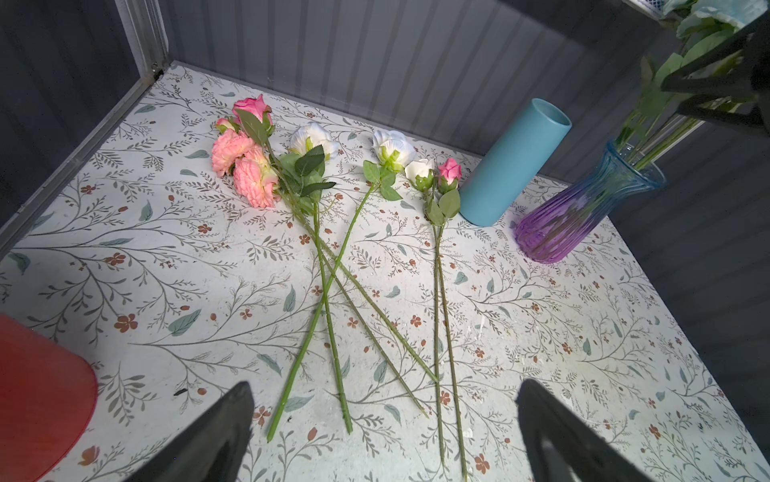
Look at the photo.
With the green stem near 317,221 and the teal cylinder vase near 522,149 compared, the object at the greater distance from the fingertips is the teal cylinder vase.
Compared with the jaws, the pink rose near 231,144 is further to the left in the image.
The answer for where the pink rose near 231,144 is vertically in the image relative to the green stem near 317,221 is up.
